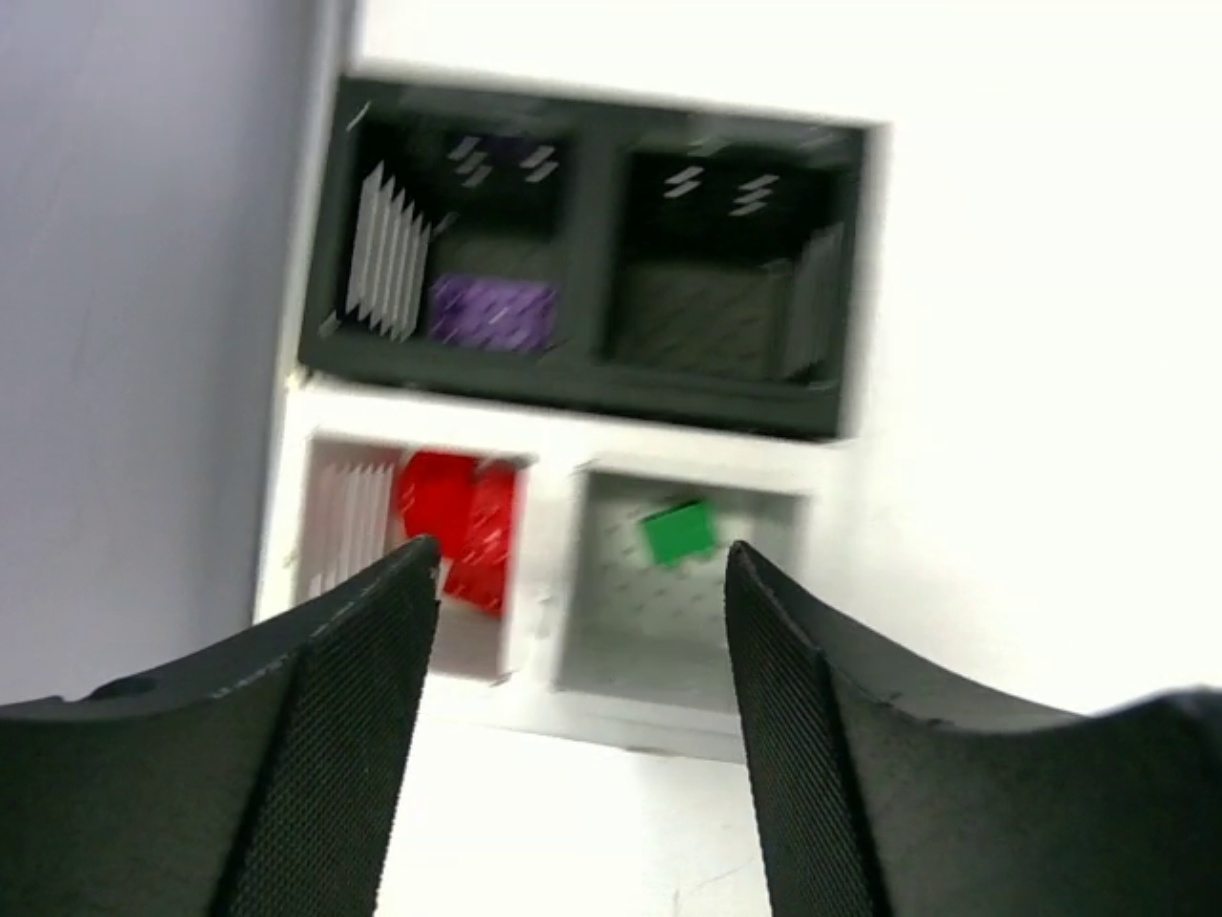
After rotating the image a quarter turn to the left, would the green brick at <680, 533> sit above or below the purple brick at <482, 314>?
Above

If this photo were rotated 90 degrees counterclockwise, would the purple brick at <482, 314> be below or above the green brick at <680, 533>?
Below

